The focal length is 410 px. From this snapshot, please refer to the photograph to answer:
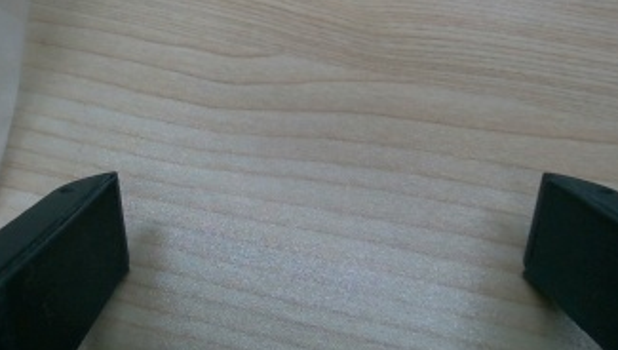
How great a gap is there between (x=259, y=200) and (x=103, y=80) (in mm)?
62

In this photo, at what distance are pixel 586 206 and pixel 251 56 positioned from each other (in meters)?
0.10

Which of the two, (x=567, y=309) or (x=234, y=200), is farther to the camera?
(x=234, y=200)

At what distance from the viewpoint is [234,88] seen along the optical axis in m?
0.12

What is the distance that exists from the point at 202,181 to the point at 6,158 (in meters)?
0.06

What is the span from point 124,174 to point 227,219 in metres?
0.03

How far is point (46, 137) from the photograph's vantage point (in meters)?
0.11

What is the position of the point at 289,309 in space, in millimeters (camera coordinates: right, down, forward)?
(-5, 33, 102)

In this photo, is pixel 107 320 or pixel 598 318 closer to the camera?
pixel 598 318

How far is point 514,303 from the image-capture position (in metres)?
0.11

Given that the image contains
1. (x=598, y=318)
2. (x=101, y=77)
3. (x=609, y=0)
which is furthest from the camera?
(x=609, y=0)

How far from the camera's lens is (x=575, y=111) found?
12.7 centimetres

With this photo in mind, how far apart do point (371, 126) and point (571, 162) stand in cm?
5.8

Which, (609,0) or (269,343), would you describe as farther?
(609,0)

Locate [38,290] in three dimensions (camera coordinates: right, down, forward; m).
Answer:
(-0.040, 0.017, 0.060)

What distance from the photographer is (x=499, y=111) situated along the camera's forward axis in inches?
4.97

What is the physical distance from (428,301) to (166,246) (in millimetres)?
68

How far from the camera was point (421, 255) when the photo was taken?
0.11m

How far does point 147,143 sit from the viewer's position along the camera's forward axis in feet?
0.38

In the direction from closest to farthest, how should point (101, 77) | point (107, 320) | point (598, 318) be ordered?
point (598, 318), point (107, 320), point (101, 77)

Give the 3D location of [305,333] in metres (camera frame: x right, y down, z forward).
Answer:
(-0.001, 0.038, 0.100)

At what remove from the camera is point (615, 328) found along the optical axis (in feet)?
0.24

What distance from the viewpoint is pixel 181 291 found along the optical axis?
102mm
